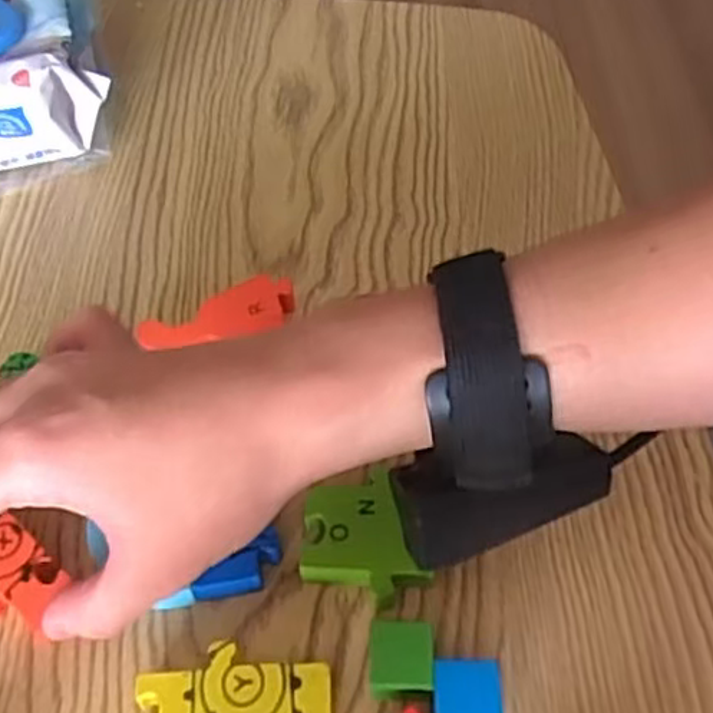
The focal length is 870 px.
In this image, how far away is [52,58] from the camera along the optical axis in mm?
394

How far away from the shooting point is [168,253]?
0.417 metres

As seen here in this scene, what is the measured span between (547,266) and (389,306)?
49 mm

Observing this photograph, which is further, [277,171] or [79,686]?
[277,171]

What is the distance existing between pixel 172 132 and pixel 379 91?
11.9 cm

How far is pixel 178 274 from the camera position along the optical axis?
16.14 inches

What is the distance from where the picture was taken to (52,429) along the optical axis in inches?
10.23

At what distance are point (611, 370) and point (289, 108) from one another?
0.914 feet

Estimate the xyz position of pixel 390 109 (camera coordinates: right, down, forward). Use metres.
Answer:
(0.019, -0.137, 0.470)

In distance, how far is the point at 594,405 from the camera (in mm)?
264

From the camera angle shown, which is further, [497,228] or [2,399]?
[497,228]

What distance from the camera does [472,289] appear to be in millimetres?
269

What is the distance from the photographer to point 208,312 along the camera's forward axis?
377 mm

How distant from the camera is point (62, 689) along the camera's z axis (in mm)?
319

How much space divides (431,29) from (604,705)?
367 millimetres

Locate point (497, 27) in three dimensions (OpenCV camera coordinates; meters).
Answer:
(0.086, -0.199, 0.507)

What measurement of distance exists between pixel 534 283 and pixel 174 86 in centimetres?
30.2

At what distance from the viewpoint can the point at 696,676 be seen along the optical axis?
1.041 ft

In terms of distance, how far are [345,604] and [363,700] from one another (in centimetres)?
3.1

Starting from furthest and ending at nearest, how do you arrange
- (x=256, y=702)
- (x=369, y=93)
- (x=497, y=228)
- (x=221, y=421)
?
1. (x=369, y=93)
2. (x=497, y=228)
3. (x=256, y=702)
4. (x=221, y=421)

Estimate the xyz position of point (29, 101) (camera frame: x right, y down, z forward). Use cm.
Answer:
(-15.7, -12.2, 39.9)

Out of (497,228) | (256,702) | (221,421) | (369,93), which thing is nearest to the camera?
(221,421)

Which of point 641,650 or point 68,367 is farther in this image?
point 641,650
